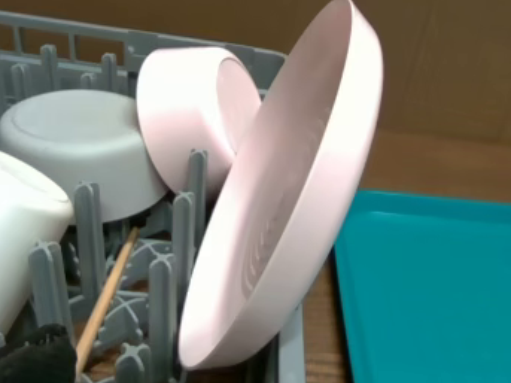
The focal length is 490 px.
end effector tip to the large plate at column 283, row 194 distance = 0.178 meters
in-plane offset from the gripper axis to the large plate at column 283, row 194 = 0.013 meters left, then 0.054 meters down
